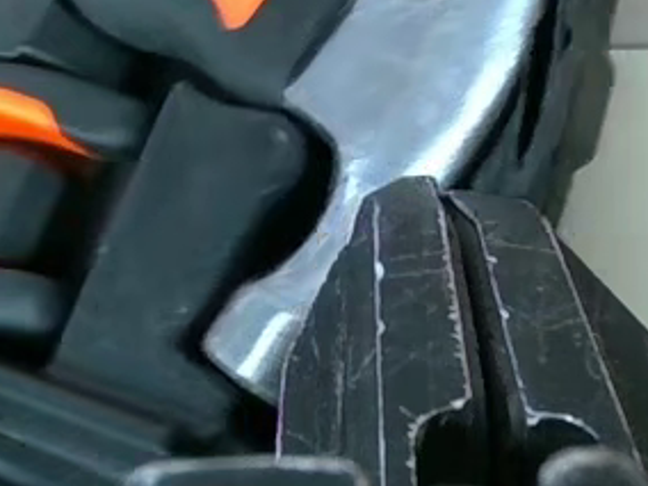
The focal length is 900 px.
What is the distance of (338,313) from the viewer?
7.3 cm

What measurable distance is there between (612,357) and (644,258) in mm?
91

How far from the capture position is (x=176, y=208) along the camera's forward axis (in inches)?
5.78

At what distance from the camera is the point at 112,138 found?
162 mm

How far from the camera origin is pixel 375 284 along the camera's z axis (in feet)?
0.24

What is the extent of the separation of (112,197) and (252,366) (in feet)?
0.17

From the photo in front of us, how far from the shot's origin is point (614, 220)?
15.7 centimetres

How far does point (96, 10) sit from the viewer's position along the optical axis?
0.17 meters

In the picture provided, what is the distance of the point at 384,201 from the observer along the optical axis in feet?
0.31

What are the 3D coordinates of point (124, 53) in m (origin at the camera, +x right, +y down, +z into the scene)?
(-0.039, -0.037, 0.178)

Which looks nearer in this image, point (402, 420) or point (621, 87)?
point (402, 420)

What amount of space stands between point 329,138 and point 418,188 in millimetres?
39

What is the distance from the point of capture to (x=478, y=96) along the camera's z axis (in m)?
0.13

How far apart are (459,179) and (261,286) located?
33 millimetres

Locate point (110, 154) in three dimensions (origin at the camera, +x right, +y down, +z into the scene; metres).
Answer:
(-0.038, -0.016, 0.163)

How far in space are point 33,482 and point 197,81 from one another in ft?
0.23

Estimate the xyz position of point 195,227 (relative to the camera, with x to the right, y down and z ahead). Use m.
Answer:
(-0.020, -0.003, 0.143)

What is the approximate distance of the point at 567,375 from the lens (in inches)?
2.50

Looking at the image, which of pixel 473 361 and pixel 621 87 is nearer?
pixel 473 361

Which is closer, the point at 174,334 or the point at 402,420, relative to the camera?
the point at 402,420
